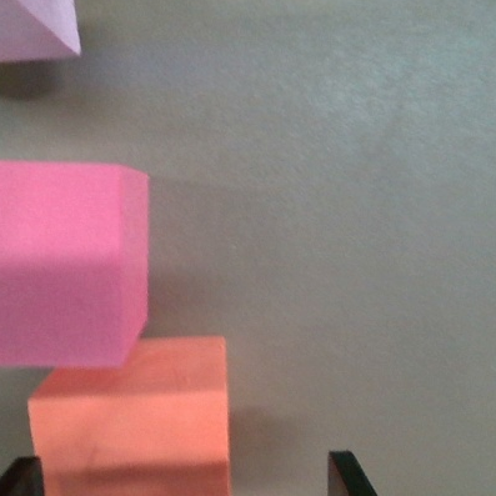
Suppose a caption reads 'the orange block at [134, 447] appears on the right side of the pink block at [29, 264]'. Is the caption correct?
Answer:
yes
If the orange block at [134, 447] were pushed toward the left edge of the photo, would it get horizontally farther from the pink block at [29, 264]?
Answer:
no
